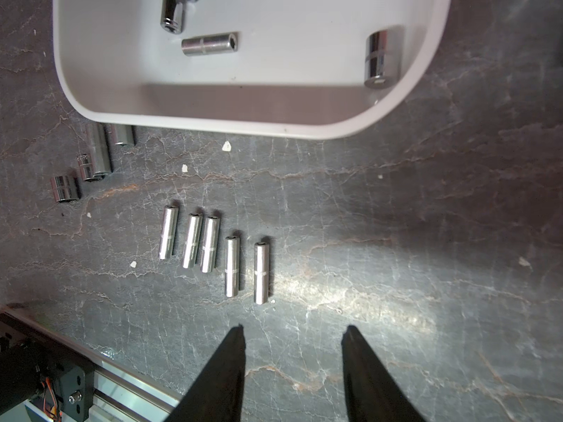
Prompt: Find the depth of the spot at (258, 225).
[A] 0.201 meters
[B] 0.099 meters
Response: A

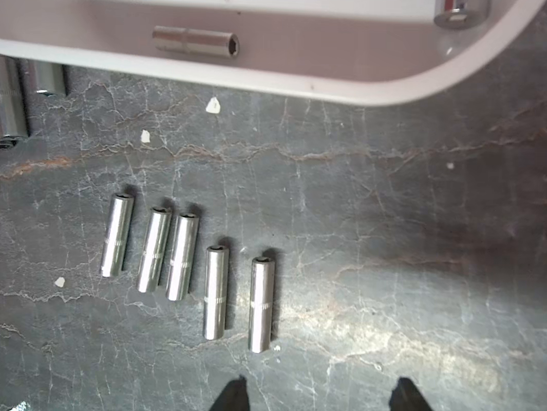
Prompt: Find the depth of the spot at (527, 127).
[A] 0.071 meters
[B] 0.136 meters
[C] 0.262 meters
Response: B

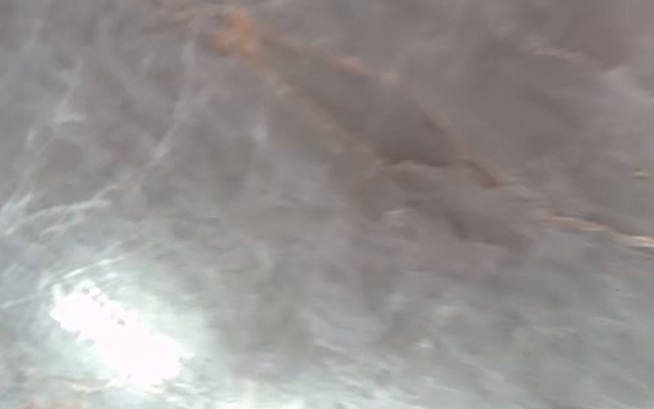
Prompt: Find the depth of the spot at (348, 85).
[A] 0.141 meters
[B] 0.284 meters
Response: A

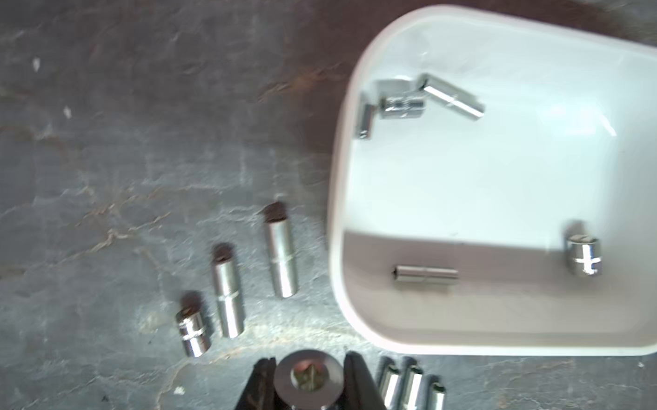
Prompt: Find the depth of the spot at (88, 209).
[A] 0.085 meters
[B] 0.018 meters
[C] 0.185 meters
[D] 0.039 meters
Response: C

